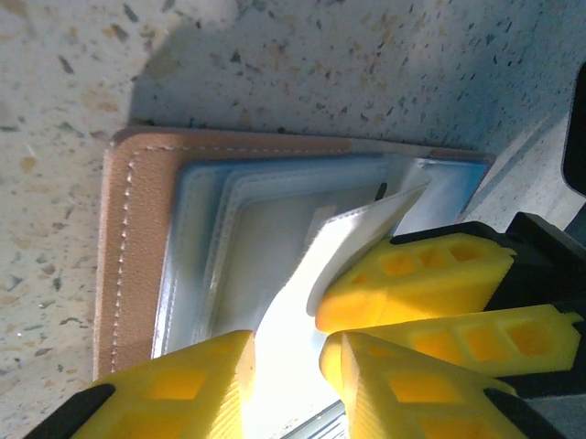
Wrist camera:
Query: Give me the range from the camera to pixel (128, 219).
A: 6.7 cm
B: 2.4 cm
C: 11.1 cm
D: 4.0 cm
Result: A: 6.7 cm
Query: Work out how far pixel (100, 247) is from pixel (128, 219). I need it in cm.
Result: 0.9 cm.
Query: Checking: how far is pixel (145, 165) from my camera right now?
A: 6.3 cm
B: 24.3 cm
C: 12.4 cm
D: 3.2 cm
Result: A: 6.3 cm
Query: how far pixel (276, 262) from pixel (532, 22)
A: 12.3 cm
B: 5.9 cm
Result: A: 12.3 cm
